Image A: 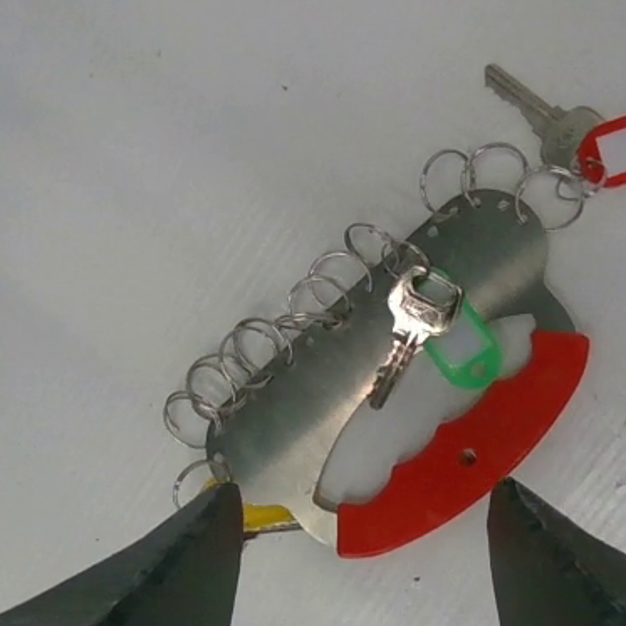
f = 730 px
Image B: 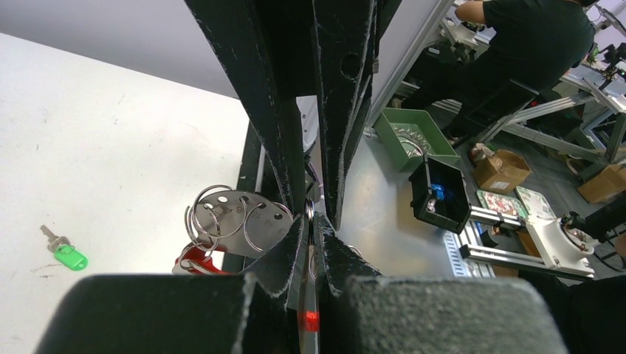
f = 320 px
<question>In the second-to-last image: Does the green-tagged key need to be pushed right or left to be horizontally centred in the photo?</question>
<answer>left</answer>
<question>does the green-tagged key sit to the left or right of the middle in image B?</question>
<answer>left</answer>
